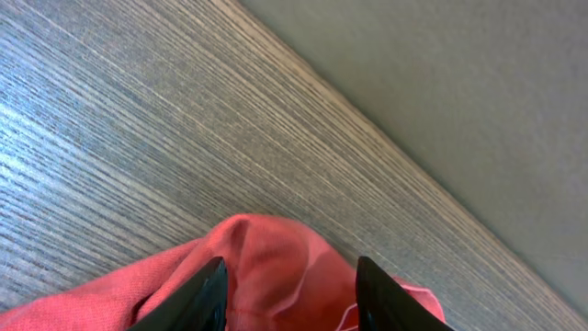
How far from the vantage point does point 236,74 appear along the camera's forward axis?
0.142 metres

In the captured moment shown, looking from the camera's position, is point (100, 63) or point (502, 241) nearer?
point (100, 63)

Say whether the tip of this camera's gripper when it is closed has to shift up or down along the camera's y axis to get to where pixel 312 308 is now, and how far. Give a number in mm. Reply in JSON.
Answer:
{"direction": "down", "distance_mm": 25}

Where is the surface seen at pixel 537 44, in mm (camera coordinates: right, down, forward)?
(84, -42, 102)

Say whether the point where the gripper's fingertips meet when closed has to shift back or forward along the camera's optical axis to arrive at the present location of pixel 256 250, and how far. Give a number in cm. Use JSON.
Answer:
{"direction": "forward", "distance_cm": 2.1}

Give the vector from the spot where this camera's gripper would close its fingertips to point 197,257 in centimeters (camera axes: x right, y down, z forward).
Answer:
(-3.4, -0.1, 1.2)

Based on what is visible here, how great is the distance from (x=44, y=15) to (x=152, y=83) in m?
0.043

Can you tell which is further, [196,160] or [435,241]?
[435,241]

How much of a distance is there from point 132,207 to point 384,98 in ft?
0.423

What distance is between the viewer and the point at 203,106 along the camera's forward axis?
0.432ft

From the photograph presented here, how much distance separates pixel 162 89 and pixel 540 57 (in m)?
0.144

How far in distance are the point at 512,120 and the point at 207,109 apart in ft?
0.443

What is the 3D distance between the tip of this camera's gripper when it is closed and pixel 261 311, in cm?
3.2

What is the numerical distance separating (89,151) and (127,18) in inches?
2.34

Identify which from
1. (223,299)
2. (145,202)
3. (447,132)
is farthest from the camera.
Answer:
(447,132)

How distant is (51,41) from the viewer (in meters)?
0.110

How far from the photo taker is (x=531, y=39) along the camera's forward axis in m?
0.101

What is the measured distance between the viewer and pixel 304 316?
0.121 metres

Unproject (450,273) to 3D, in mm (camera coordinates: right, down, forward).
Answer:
(95, 65, 179)

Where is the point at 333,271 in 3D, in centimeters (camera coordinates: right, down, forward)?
(1.7, 4.6, 12.9)

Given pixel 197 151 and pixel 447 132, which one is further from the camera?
pixel 447 132

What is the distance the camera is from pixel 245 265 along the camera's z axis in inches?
4.51

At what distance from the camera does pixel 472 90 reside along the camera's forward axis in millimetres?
128

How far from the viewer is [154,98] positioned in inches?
4.84

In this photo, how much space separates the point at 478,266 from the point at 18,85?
0.823 ft

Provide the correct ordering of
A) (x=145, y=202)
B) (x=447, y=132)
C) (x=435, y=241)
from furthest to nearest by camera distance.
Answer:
(x=435, y=241), (x=447, y=132), (x=145, y=202)

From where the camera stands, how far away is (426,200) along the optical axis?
0.183m
